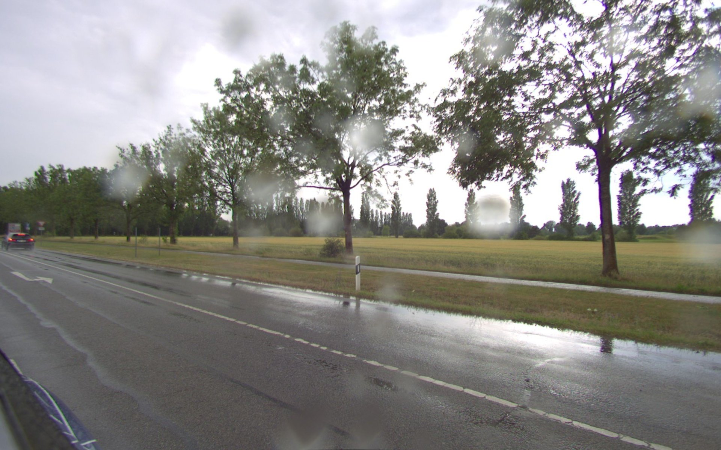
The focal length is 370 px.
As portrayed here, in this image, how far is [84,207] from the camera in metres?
55.5

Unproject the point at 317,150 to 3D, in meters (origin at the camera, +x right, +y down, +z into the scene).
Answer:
(-1.99, -3.75, 19.70)

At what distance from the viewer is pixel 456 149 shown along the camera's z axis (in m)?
14.2

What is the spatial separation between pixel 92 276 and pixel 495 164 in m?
13.7

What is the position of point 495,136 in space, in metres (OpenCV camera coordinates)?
(4.30, -2.59, 11.45)

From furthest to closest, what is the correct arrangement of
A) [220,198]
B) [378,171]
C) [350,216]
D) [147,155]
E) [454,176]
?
1. [147,155]
2. [220,198]
3. [378,171]
4. [350,216]
5. [454,176]

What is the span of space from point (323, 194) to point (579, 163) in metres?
16.1

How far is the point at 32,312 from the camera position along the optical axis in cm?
681

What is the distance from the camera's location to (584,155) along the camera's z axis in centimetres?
1728

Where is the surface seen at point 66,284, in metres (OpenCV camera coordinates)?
(-8.10, 1.66, 10.53)

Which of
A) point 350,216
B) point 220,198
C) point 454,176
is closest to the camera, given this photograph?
point 454,176

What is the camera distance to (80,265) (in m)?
17.1

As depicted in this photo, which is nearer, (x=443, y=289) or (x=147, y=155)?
(x=443, y=289)

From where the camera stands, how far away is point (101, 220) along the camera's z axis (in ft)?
201

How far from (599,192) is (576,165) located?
486cm

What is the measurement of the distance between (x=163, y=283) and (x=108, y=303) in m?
3.55

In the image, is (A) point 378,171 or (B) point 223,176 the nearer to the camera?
(A) point 378,171

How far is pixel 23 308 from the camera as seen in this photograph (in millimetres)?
7273

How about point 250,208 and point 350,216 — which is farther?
point 250,208

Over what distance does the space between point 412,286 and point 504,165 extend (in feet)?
15.5

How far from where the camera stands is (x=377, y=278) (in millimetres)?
13462

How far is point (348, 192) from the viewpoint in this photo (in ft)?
75.3

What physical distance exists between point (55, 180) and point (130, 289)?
74637 millimetres
